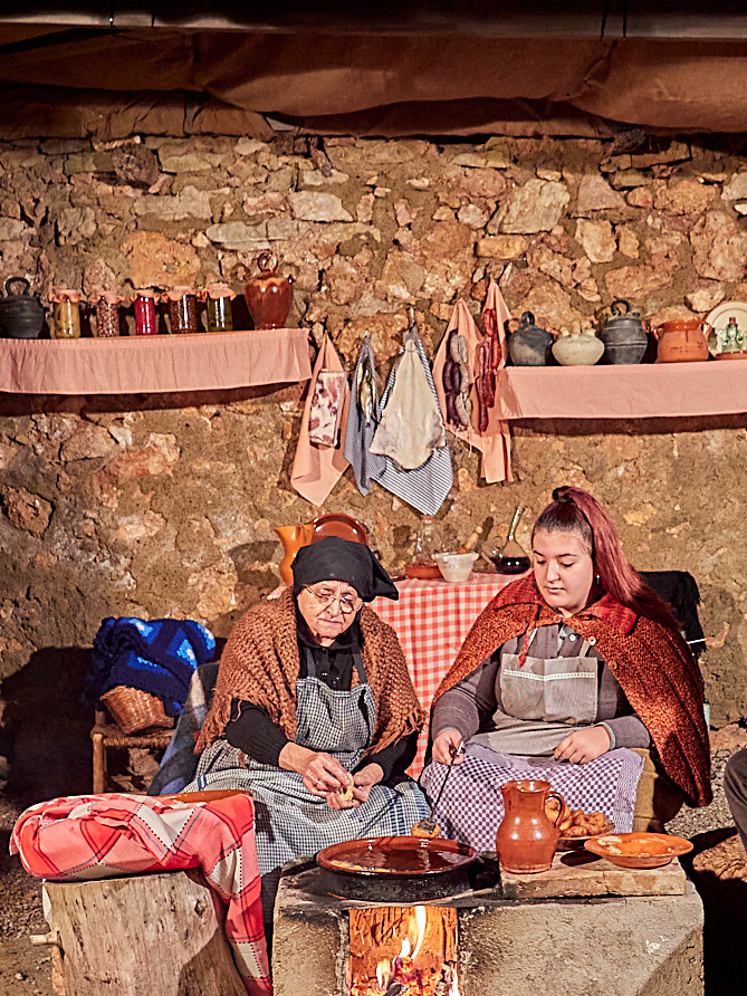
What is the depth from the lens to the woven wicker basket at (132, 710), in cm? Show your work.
Opposite edges: (102, 695), (172, 723)
Physical span parallel to the image plane ≈ 30.8 cm
Apparent span = sqrt((172 - 102)^2 + (723 - 695)^2) = 75 px
Focal length ≈ 1390 px
Distance = focal length * physical span / apparent span = 1390 * 30.8 / 75 = 570.8 cm
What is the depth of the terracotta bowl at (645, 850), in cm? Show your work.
Opposite edges: (584, 845), (693, 845)
Physical span parallel to the image plane ≈ 27.8 cm
Apparent span = 693 - 584 = 109 px
Distance = focal length * physical span / apparent span = 1390 * 27.8 / 109 = 354.5 cm
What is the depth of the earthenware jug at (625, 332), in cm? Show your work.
Opposite edges: (624, 300), (624, 364)
Physical span parallel to the image plane ≈ 29.0 cm
Apparent span = 364 - 300 = 64 px
Distance = focal length * physical span / apparent span = 1390 * 29.0 / 64 = 629.8 cm
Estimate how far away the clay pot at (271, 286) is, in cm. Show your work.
Opposite edges: (268, 250), (268, 329)
Physical span parallel to the image plane ≈ 35.3 cm
Apparent span = 329 - 250 = 79 px
Distance = focal length * physical span / apparent span = 1390 * 35.3 / 79 = 621.1 cm
